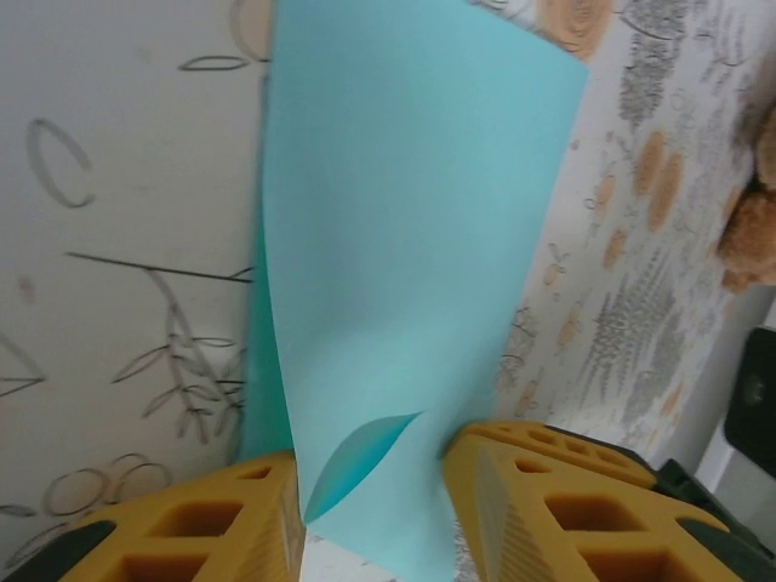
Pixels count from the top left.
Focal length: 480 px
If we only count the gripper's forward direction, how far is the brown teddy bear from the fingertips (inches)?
11.2

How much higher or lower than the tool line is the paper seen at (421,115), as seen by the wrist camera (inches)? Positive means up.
+2.4

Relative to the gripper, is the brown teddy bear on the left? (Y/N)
N

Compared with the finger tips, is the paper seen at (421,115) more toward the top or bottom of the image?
top

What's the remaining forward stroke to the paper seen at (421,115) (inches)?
1.4

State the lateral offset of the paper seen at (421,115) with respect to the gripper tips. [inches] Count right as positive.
+0.2

